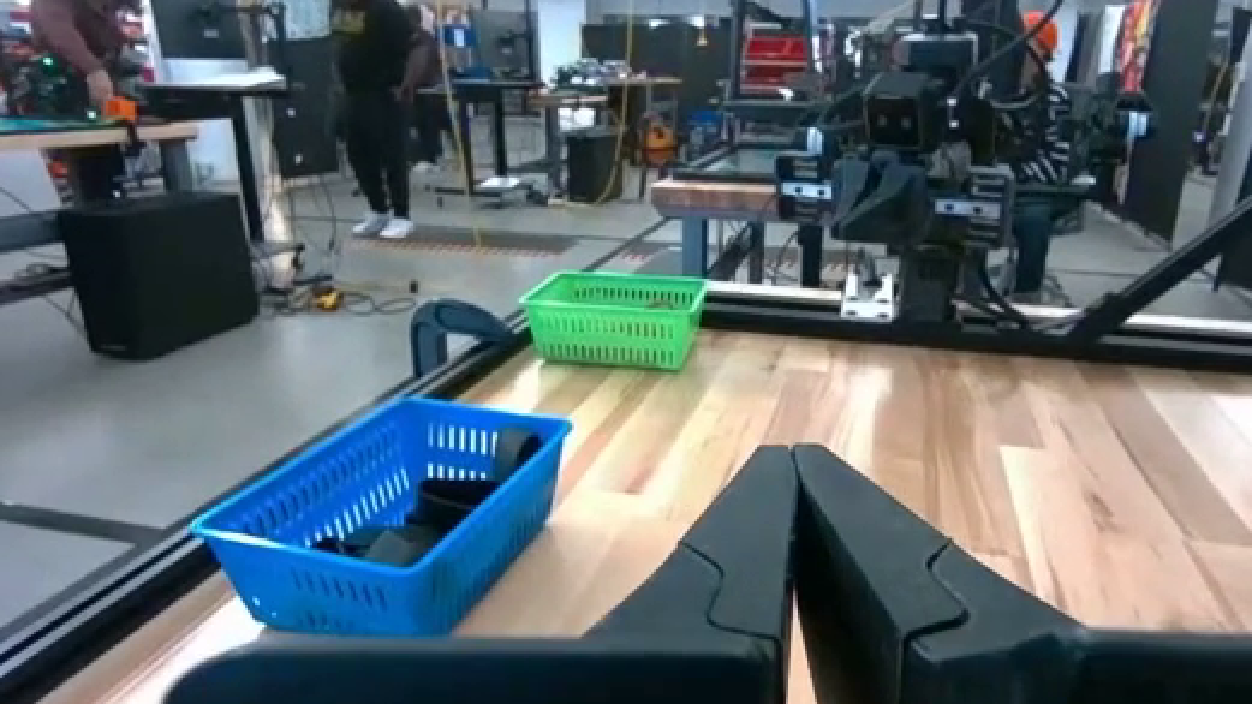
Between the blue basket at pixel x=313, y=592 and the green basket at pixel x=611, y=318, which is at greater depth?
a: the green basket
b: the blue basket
a: the green basket
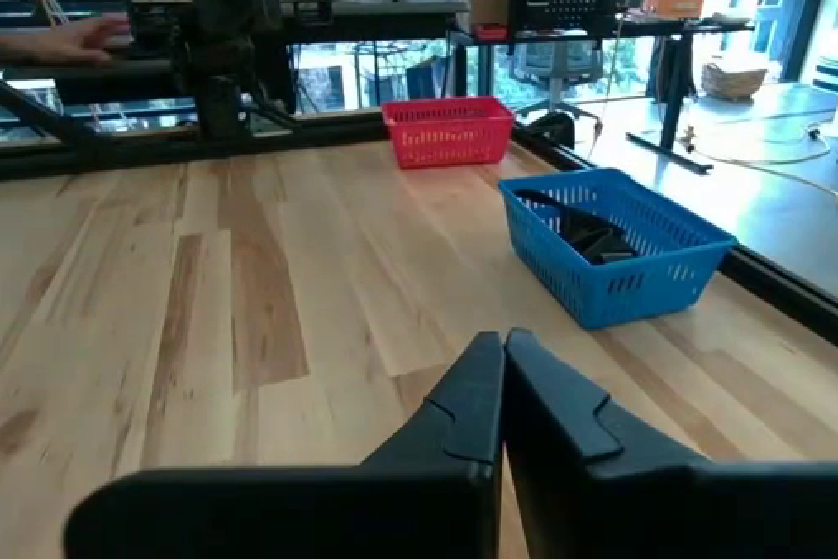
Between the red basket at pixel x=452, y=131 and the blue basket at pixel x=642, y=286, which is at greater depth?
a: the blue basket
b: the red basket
b: the red basket
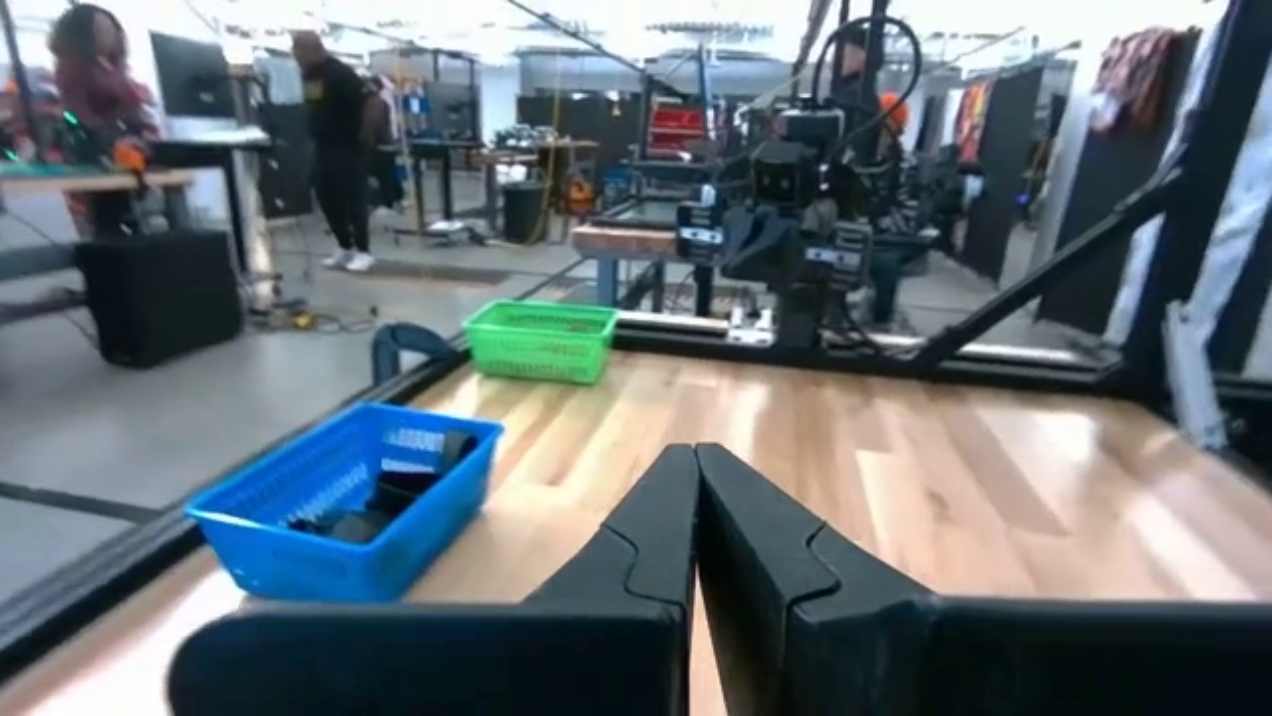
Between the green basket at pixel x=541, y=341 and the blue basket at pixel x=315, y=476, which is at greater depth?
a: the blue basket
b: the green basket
b: the green basket
